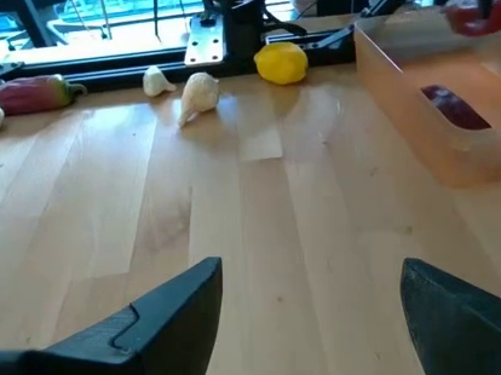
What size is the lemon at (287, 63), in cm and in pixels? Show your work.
Physical span ~ 6.7 cm
Endpoints: (255, 63), (307, 63)
Span in the image = 307 - 255 = 52 px
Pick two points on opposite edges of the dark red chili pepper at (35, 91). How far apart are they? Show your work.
Physical span ~ 4.2 cm
Endpoints: (34, 77), (38, 111)
Span in the image = sqrt((38 - 34)**2 + (111 - 77)**2) = 34 px
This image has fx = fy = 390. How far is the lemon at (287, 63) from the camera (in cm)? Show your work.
Depth = focal length * physical span / span in the image = 390 * 6.7 / 52 = 50.2 cm
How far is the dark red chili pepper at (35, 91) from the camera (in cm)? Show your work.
Depth = focal length * physical span / span in the image = 390 * 4.2 / 34 = 48.2 cm
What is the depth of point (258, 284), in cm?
29.7
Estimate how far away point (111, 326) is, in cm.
6.6
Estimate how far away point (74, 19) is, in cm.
249.4
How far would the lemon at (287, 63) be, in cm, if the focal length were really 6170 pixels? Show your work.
Depth = focal length * physical span / span in the image = 6170 * 6.7 / 52 = 795.0 cm
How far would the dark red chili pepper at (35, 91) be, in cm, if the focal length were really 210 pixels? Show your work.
Depth = focal length * physical span / span in the image = 210 * 4.2 / 34 = 25.9 cm
